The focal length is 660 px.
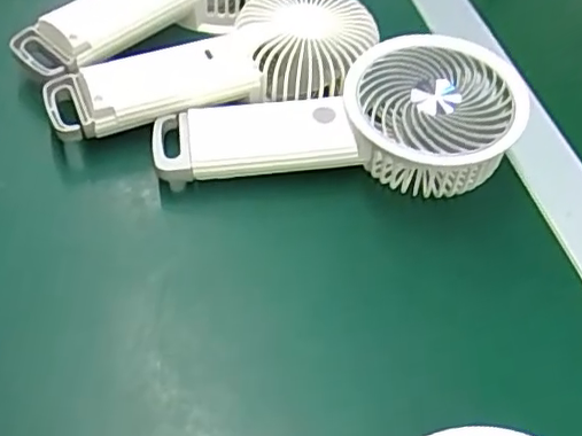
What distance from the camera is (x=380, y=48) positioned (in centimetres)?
35.3

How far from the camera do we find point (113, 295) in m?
0.300

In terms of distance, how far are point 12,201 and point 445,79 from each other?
0.228 metres

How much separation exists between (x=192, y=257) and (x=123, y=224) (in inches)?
1.54

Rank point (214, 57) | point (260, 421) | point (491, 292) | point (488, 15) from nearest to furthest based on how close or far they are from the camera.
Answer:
point (260, 421)
point (491, 292)
point (214, 57)
point (488, 15)

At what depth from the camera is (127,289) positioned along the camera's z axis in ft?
0.988

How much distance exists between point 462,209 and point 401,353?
3.54 inches

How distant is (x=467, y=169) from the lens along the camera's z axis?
329 mm

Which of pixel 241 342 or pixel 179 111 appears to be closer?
pixel 241 342

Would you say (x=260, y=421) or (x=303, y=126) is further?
(x=303, y=126)

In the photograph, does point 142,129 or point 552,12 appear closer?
point 142,129

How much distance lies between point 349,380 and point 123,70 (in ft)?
0.656

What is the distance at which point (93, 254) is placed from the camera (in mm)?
313

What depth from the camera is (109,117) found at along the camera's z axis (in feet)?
1.084

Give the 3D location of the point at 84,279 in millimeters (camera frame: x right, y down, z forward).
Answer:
(-94, 28, 304)

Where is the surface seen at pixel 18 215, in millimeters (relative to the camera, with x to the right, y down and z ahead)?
(-132, -1, 326)

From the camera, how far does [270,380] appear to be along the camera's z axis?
284 millimetres

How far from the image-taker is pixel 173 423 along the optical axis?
0.869 ft

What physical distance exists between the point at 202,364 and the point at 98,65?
167mm

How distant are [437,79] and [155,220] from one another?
0.161 m

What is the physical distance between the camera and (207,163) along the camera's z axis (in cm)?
32.2

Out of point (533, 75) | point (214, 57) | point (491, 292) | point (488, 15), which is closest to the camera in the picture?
point (491, 292)

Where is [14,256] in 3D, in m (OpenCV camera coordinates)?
(-0.128, 0.018, 0.310)
